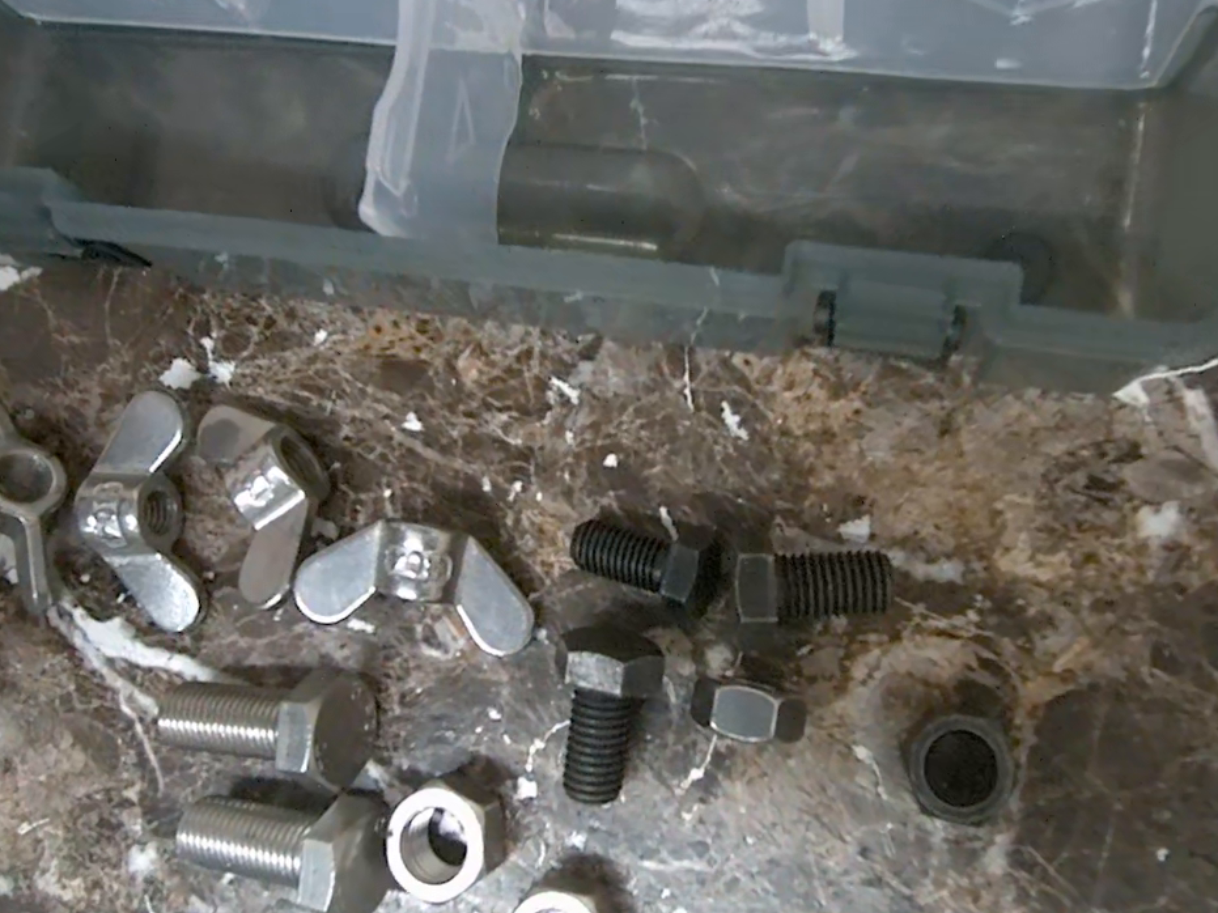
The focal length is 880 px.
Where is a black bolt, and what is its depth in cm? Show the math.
Pixel: (793, 587)
Edges: (735, 589), (888, 584)
Size in pixels = sqrt((888 - 735)^2 + (589 - 584)^2) = 153 px
Real size ≈ 3.2 cm
Distance from the camera = focal length * real size / size in pixels = 880 * 3.2 / 153 = 18.4 cm
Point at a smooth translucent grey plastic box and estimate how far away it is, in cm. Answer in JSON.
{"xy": [759, 64], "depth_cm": 20.4}
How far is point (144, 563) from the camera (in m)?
0.222
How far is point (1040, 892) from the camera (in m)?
0.185
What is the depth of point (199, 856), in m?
0.210
